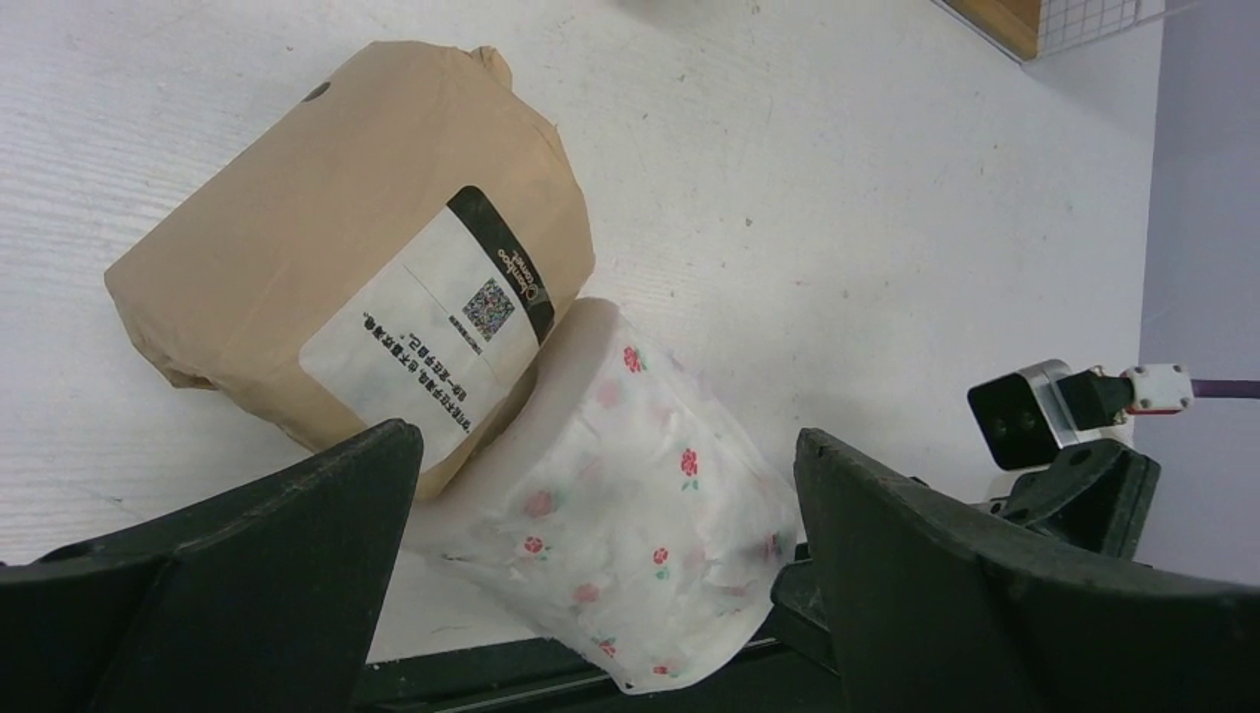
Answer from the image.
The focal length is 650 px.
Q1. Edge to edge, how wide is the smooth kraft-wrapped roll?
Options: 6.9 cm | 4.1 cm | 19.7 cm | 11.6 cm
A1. 11.6 cm

